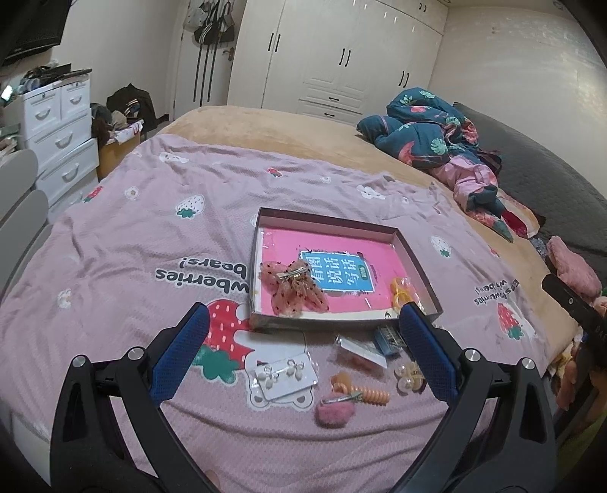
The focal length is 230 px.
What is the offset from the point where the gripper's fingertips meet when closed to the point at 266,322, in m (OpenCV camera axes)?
(-0.044, 0.063, 0.136)

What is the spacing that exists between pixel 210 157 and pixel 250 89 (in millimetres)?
2109

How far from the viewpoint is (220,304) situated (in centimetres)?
29.4

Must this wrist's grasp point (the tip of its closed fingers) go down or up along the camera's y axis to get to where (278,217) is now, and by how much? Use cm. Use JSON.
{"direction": "up", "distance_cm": 8.0}

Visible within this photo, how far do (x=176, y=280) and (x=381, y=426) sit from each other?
13.08 inches

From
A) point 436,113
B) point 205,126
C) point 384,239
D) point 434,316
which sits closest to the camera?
point 434,316

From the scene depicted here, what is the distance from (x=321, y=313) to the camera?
32.3 centimetres

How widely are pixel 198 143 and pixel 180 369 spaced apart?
0.84 m

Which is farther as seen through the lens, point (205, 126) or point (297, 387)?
point (205, 126)

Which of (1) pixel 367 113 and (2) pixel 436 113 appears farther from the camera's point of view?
(1) pixel 367 113

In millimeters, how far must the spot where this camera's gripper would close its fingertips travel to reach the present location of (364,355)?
181

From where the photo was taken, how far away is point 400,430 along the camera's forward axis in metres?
0.20

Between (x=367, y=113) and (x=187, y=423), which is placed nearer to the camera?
(x=187, y=423)

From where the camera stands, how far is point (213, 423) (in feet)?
0.56

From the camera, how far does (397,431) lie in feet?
0.64

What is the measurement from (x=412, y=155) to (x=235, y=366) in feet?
4.25

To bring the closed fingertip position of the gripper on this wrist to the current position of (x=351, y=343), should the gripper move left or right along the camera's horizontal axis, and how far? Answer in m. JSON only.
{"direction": "right", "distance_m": 0.061}

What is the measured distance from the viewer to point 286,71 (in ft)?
6.72

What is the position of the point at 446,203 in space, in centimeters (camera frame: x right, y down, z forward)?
(55.0, -14.5, 76.7)

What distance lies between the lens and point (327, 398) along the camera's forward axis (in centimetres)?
21.8

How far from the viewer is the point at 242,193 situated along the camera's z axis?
48.9cm

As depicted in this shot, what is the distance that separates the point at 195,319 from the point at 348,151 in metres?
1.07

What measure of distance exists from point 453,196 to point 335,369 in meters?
1.07

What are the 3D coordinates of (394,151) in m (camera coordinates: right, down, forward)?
(0.523, -0.519, 1.197)

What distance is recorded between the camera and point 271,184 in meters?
0.55

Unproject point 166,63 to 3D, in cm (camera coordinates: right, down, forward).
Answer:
(-177.7, -232.8, 197.2)

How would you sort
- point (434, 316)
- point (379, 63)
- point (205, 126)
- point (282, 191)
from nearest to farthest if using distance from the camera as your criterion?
point (434, 316), point (282, 191), point (205, 126), point (379, 63)
